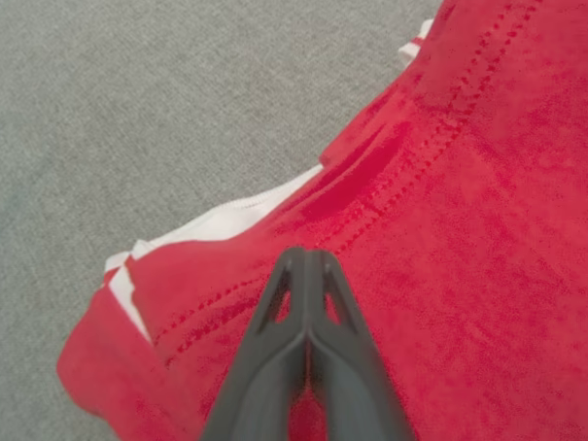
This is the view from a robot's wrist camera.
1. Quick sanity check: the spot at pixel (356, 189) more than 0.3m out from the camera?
no
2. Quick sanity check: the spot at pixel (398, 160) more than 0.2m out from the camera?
no
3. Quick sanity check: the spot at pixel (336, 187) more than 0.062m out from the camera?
yes
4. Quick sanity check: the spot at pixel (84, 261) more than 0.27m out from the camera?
no
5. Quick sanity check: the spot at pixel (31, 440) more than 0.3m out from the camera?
no
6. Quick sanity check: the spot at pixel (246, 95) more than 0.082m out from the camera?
yes
